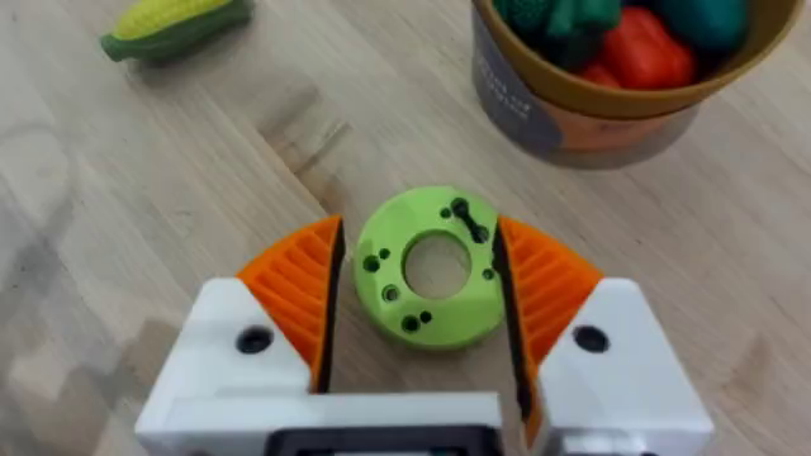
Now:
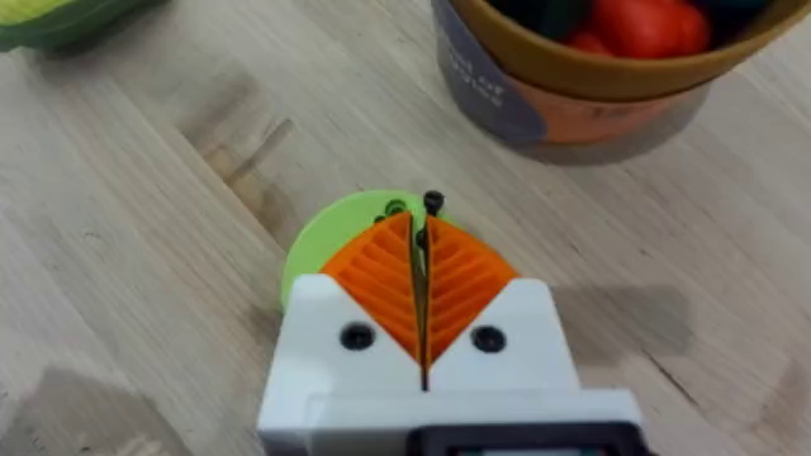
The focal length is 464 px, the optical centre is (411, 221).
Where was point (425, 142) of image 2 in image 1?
[460, 146]
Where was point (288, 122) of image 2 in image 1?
[347, 126]
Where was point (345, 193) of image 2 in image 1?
[393, 186]
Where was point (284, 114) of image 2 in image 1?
[344, 119]
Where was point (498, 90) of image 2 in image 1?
[526, 107]
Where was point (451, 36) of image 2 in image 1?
[492, 63]
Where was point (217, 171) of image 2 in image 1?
[288, 165]
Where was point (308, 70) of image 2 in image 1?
[364, 83]
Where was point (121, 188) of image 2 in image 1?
[208, 176]
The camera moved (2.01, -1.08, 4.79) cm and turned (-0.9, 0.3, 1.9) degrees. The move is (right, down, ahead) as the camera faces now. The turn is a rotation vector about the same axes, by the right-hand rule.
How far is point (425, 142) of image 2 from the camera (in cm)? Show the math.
Match in image 1: (460, 146)
Lens distortion: small
With the camera's turn undone = (460, 146) rotated by (0.9, -0.3, -1.9) degrees = (455, 137)
Shift in x = 455 − 425 = 30 px
Pixels from centre = 455 − 411 = 44 px
Depth = (focal length × move right − pixels from centre × move ahead) ÷ shift = (464 × 2.01 − 44 × 4.79) ÷ 30 = (932.64 − 210.76) ÷ 30 = 721.88 ÷ 30 = 24.1 cm
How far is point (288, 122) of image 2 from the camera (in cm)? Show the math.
Match in image 1: (347, 126)
Lens distortion: small
With the camera's turn undone = (347, 126) rotated by (0.9, -0.3, -1.9) degrees = (341, 121)
Shift in x = 341 − 288 = 53 px
Pixels from centre = 341 − 411 = -70 px
Depth = (focal length × move right − pixels from centre × move ahead) ÷ shift = (464 × 2.01 − (-70) × 4.79) ÷ 53 = (932.64 − (-335.3)) ÷ 53 = 1267.94 ÷ 53 = 23.9 cm
